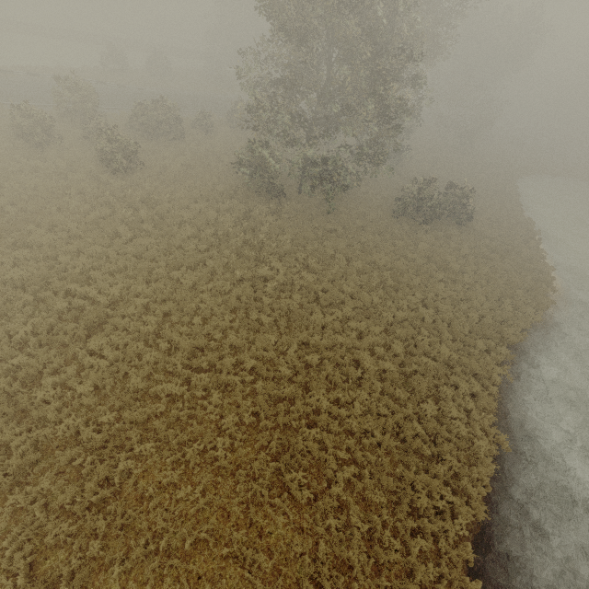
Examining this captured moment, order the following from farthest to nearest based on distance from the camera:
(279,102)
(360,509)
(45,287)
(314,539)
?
(279,102) > (45,287) > (360,509) > (314,539)

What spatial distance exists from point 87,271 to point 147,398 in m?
7.52

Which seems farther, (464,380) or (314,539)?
(464,380)

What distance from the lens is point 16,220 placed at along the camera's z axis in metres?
15.6

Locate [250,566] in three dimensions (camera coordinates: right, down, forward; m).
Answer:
(-1.17, 7.30, 7.90)

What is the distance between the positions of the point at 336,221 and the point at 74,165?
1825 cm

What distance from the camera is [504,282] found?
20.4 metres

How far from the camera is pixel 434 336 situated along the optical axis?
51.3 feet

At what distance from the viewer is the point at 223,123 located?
32312 mm

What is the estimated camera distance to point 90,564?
279 inches

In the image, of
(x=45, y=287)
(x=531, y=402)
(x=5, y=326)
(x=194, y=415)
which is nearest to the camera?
(x=194, y=415)

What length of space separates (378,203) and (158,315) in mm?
20149

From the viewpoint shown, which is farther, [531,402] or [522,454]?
[531,402]

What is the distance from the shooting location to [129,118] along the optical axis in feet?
83.4

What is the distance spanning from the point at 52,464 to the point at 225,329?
6.99m

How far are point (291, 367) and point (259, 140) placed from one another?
48.4ft

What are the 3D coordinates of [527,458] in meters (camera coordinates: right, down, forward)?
(9.38, 6.61, 11.84)

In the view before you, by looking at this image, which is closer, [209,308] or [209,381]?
[209,381]

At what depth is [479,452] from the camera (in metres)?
11.3
